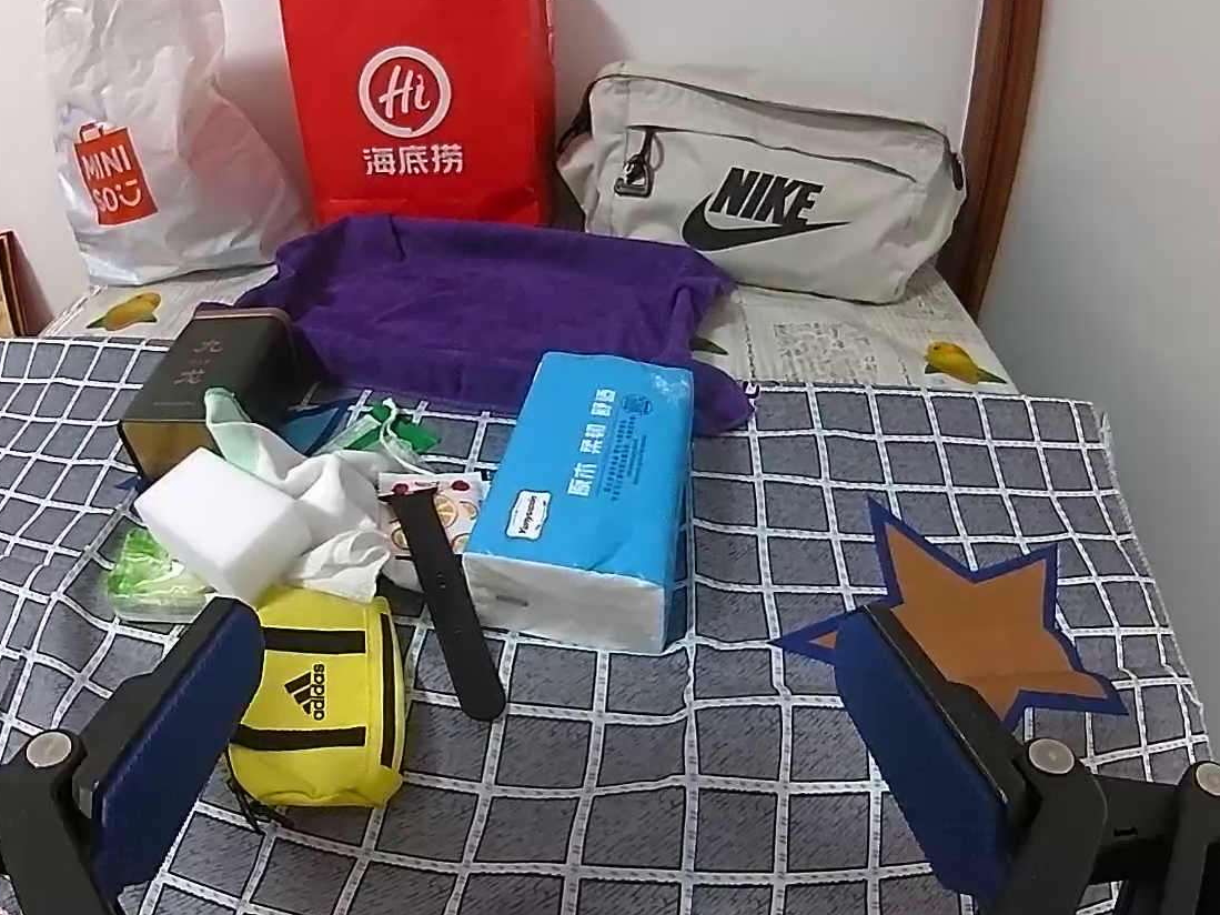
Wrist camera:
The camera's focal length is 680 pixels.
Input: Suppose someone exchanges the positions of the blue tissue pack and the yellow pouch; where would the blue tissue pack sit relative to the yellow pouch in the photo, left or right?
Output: left
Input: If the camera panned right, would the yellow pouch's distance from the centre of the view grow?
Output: yes
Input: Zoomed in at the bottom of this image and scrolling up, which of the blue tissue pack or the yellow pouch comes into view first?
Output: the yellow pouch
